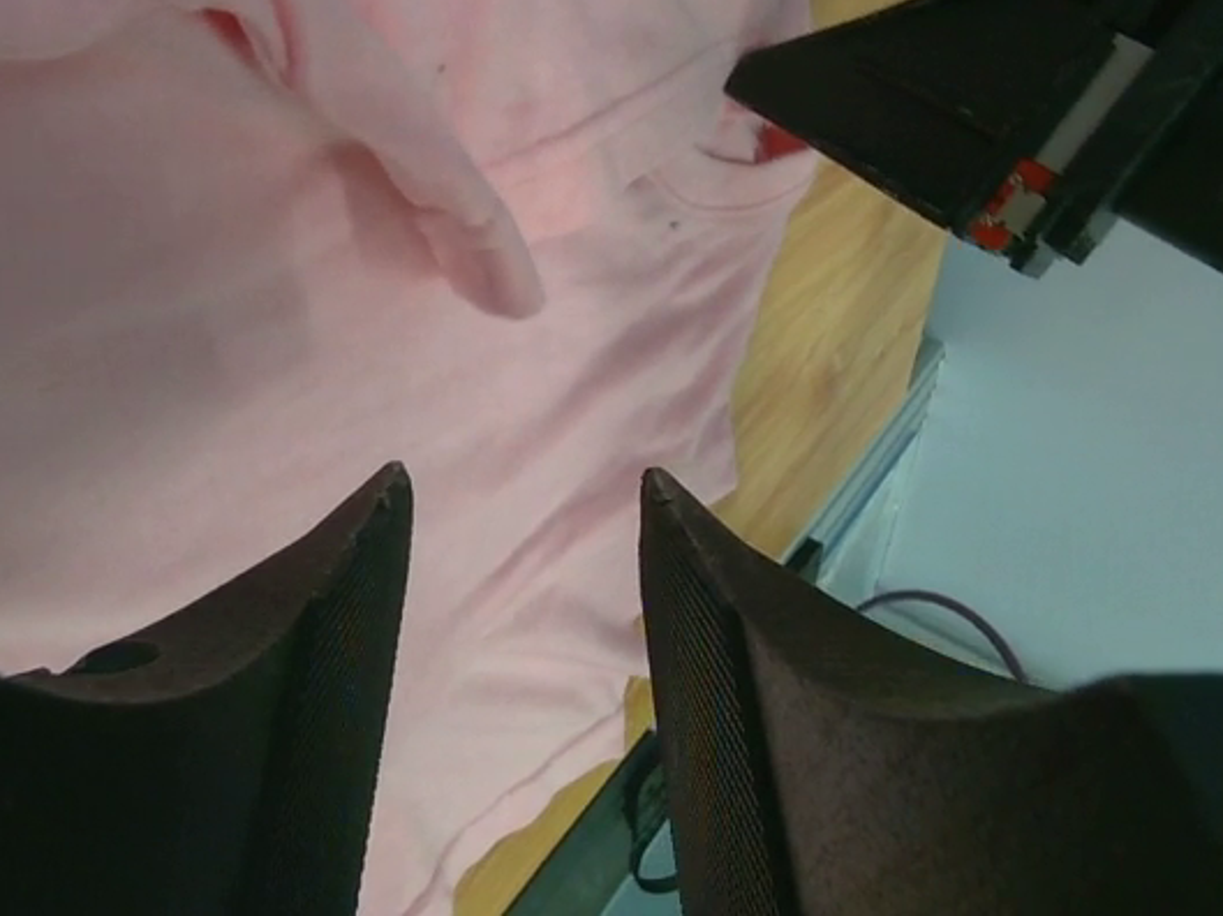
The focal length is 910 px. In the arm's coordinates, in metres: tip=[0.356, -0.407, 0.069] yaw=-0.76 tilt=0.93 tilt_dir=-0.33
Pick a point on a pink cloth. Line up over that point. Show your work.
Pink cloth: at (114, 304)
Spot straight below the gripper: (321, 388)
Error right in the picture ≈ -0.037 m
Error up in the picture ≈ 0.033 m
Picture right, in the arm's axes = (cos(yaw), sin(yaw)) = (cos(-0.76), sin(-0.76)) = (0.725, -0.689)
Picture up, in the arm's axes = (-sin(yaw), cos(yaw)) = (0.689, 0.725)
Move = error right * picture right + error up * picture up = -0.037 * (0.725, -0.689) + 0.033 * (0.689, 0.725) = (-0.004, 0.049) m
New position = tip + move = (0.356, -0.407) + (-0.004, 0.049) = (0.352, -0.358) m
Length of the move = sqrt((-0.004)^2 + 0.049^2) = 0.049 m
Lined up before moving (within 0.02 m)? 0.049 >= 0.02, so no
